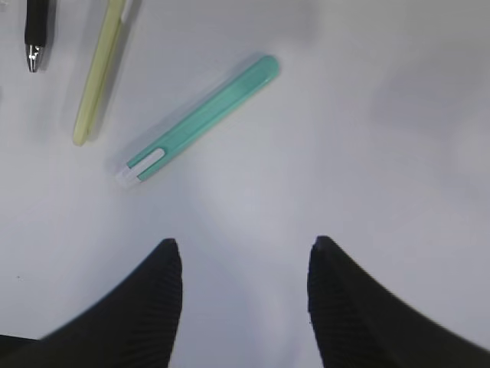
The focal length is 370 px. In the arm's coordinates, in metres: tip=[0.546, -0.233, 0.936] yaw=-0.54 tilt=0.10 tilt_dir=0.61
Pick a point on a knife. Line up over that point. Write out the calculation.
Knife: at (200, 116)
Going straight down, the gripper lands at: (230, 137)
Gap right in the picture ~ -0.019 m
Gap up in the picture ~ 0.016 m
Picture right, in the arm's axes = (cos(yaw), sin(yaw)) = (cos(-0.54), sin(-0.54)) = (0.858, -0.514)
Picture up, in the arm's axes = (-sin(yaw), cos(yaw)) = (0.514, 0.858)
Move = gap right * picture right + gap up * picture up = -0.019 * (0.858, -0.514) + 0.016 * (0.514, 0.858) = (-0.008, 0.023) m
New position = tip + move = (0.546, -0.233) + (-0.008, 0.023) = (0.538, -0.210) m
Distance to move = sqrt((-0.008)**2 + 0.023**2) = 0.024 m
Lined up before moving (within 0.02 m)? 0.024 >= 0.02, so no
